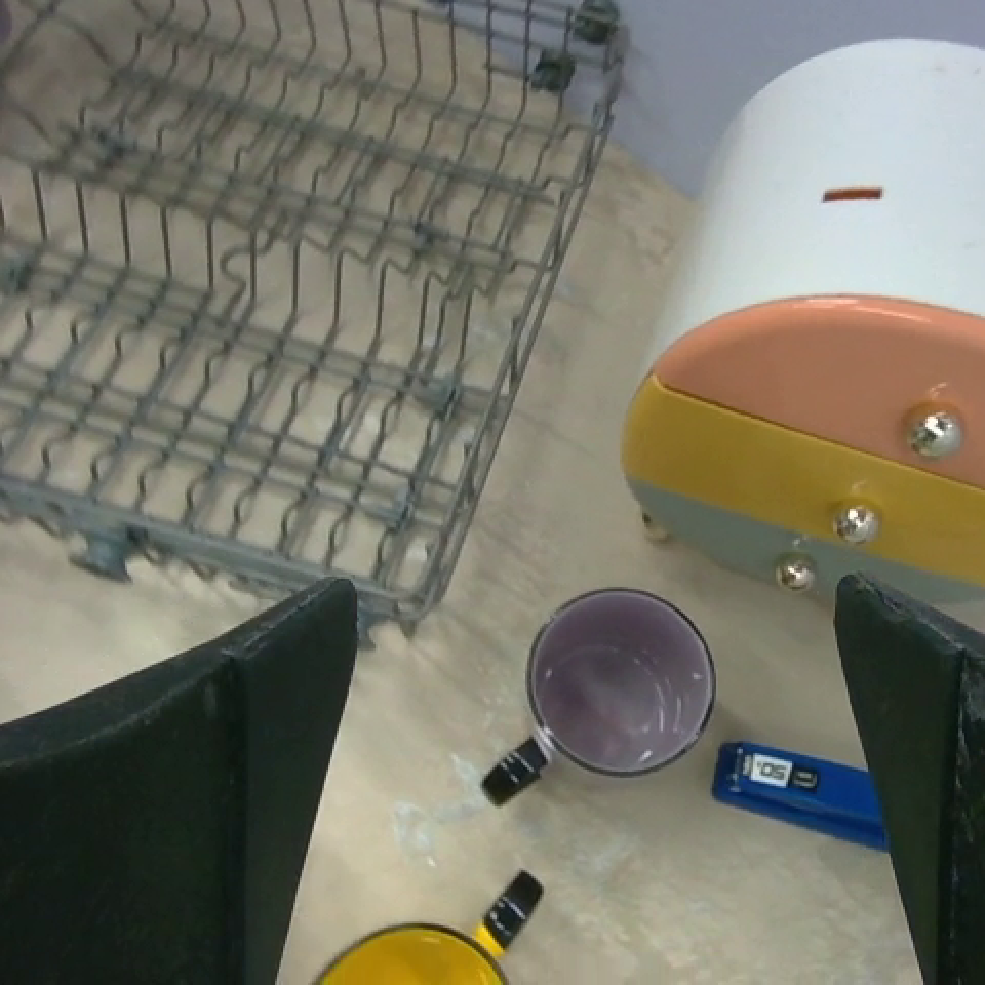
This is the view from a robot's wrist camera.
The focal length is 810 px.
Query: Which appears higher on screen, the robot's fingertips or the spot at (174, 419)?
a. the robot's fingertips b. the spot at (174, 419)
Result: b.
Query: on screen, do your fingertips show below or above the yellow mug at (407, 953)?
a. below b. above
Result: b.
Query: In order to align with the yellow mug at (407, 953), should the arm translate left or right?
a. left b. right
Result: a.
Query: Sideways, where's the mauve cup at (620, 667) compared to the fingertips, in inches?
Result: right: 0.5 in
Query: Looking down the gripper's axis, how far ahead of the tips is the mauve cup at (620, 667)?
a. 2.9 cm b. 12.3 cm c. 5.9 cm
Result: b.
